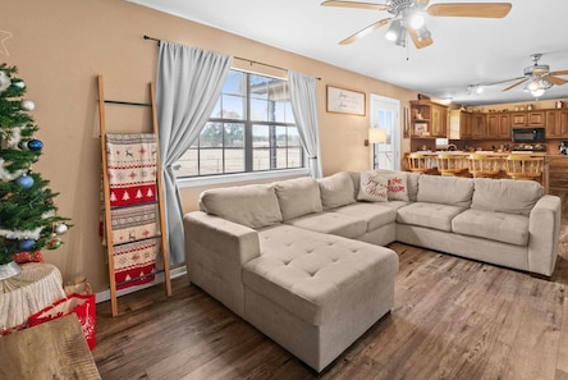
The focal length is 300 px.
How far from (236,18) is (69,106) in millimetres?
1632

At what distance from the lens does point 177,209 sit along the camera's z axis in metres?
3.08

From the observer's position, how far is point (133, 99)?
279 cm

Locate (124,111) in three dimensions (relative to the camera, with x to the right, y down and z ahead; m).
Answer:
(-1.38, -0.71, 2.76)

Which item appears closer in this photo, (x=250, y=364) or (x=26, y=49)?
(x=250, y=364)

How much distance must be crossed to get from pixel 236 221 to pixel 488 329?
2112 millimetres

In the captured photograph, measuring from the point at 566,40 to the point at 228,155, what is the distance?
4.27m

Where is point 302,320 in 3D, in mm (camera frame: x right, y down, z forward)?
(125, 731, 1821)

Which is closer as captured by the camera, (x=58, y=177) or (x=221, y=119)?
(x=58, y=177)

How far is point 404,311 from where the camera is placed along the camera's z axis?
2.32m

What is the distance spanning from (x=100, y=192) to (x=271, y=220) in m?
1.50

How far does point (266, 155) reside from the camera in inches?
157

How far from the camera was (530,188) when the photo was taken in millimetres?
3081

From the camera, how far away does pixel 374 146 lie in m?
5.64

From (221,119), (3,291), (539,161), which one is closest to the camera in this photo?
(3,291)

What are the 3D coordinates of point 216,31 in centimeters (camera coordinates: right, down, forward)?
(-70, -172, 316)

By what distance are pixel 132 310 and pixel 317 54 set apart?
11.6 feet

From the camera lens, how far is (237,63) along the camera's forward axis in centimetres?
339

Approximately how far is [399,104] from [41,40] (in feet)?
18.7

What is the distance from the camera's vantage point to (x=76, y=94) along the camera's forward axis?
252cm

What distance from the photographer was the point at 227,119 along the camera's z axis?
11.6 feet

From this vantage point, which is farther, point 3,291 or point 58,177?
point 58,177

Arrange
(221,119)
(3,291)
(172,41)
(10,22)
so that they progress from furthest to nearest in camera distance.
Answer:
(221,119) > (172,41) > (10,22) > (3,291)
